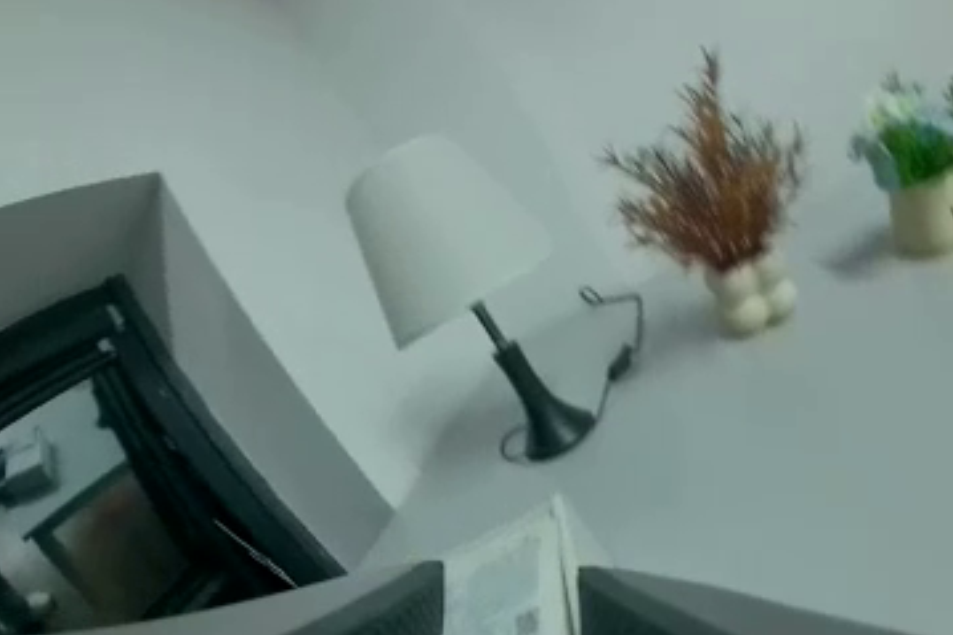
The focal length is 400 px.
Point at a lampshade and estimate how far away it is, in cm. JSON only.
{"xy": [444, 235], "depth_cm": 34.6}
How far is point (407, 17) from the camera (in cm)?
74.0
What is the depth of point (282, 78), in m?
0.699
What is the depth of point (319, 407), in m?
0.533
